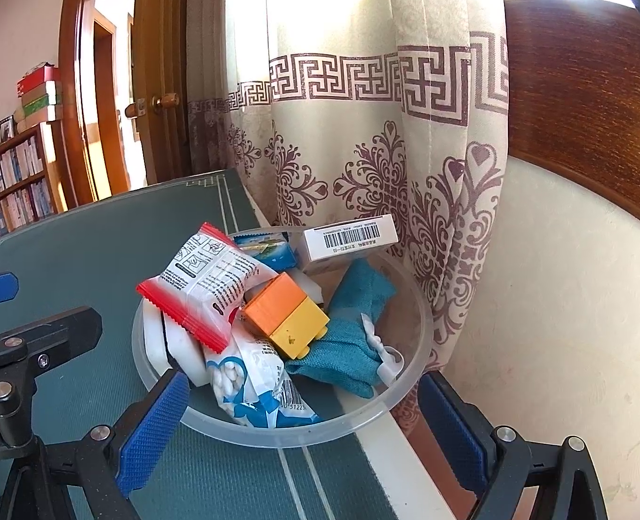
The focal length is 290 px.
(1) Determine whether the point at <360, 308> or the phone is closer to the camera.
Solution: Not in frame.
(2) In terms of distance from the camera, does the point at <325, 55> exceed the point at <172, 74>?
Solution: Nope.
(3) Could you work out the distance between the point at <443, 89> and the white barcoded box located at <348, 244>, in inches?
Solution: 4.5 inches.
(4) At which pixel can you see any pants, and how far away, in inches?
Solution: Not in frame.
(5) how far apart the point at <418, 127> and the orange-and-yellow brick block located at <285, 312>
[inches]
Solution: 5.6 inches.
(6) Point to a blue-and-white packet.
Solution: <255, 383>
